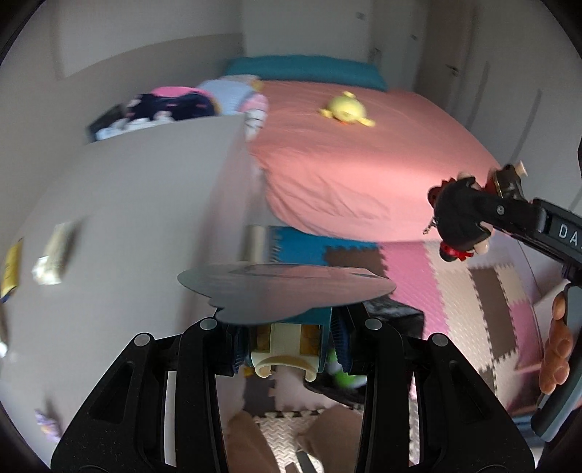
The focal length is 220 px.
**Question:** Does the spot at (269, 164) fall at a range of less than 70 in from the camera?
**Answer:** yep

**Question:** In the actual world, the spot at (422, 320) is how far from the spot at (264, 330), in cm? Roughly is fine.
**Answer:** 75 cm

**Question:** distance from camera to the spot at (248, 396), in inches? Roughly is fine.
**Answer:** 26 in

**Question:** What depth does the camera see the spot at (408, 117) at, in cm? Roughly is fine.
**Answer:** 117 cm

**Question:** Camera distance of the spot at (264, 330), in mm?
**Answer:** 90 mm

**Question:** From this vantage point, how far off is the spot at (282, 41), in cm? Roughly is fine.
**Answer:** 198 cm

